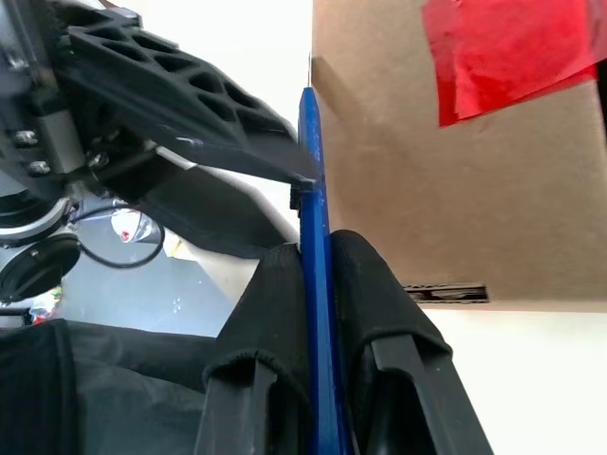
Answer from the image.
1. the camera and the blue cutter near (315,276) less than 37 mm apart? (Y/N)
N
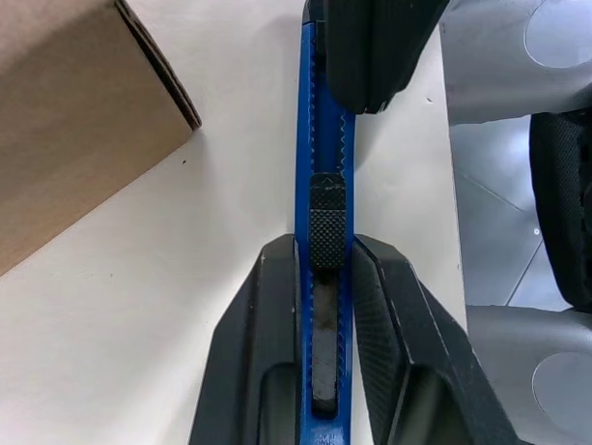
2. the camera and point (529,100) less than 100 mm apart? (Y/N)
N
